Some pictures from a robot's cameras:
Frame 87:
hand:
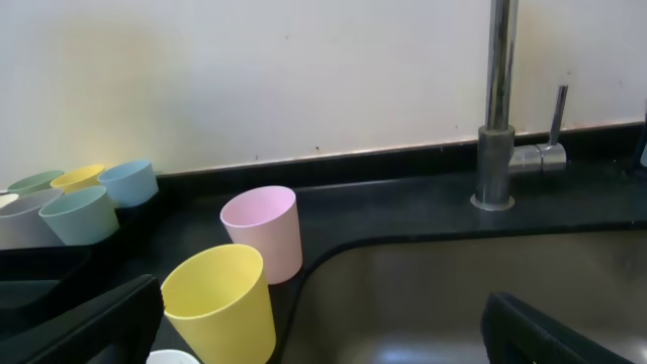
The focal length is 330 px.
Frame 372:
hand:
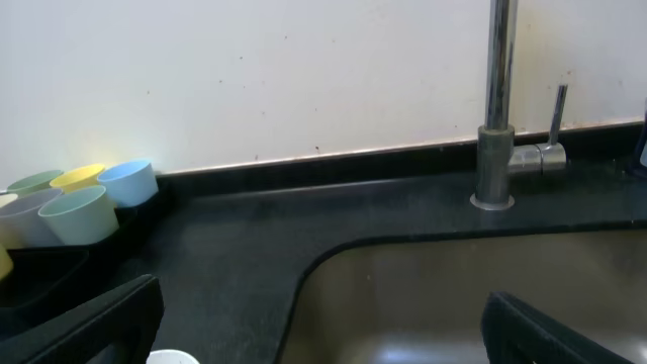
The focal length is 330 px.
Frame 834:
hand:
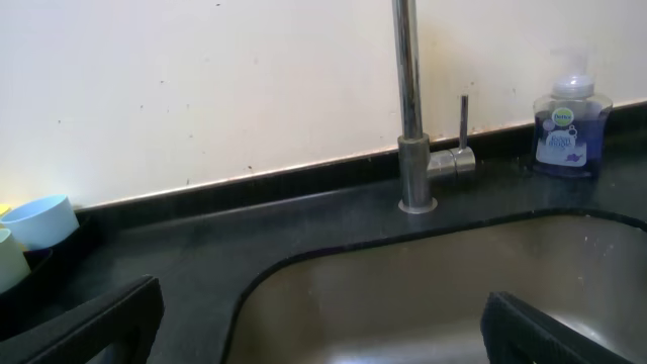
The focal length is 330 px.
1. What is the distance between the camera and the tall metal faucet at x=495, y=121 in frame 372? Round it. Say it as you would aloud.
thirty-six centimetres
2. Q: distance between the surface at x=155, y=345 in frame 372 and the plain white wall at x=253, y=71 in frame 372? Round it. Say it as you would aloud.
thirty-six centimetres
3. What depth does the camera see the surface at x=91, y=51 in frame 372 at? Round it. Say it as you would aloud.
forty-nine centimetres
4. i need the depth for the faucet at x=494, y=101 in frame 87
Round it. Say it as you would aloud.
thirty-five centimetres
